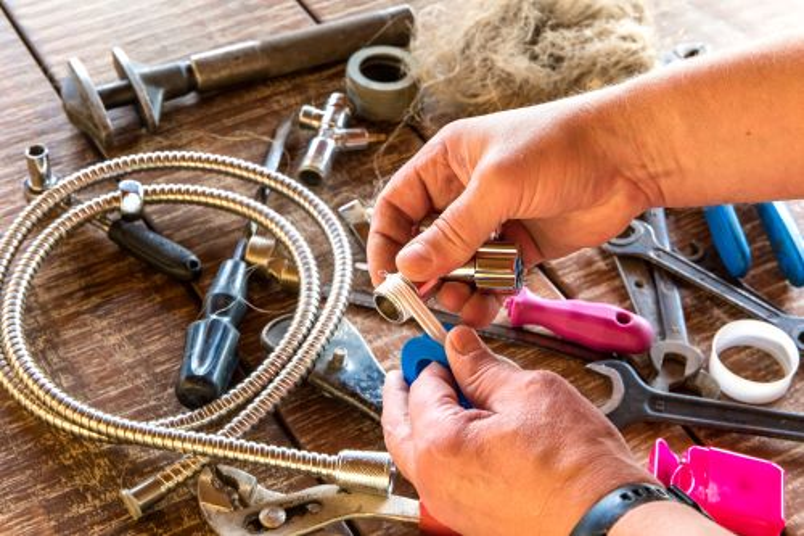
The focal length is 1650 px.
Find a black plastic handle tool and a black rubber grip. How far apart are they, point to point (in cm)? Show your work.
Black plastic handle tool: pixel (214, 337), depth ~ 102.2 cm
Black rubber grip: pixel (155, 250), depth ~ 108.7 cm
Difference across the image ~ 7.2 cm
Depth difference = 108.7 - 102.2 = 6.5 cm
Total distance = sqrt(difference across the image**2 + depth difference**2) = sqrt(7.2**2 + 6.5**2) = 9.7 cm
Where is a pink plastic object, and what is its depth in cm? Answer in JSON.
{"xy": [582, 322], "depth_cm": 104.6}
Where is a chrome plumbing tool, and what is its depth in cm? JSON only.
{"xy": [222, 70], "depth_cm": 120.5}
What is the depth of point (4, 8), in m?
1.278
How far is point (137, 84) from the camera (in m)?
1.167
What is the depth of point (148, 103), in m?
1.168
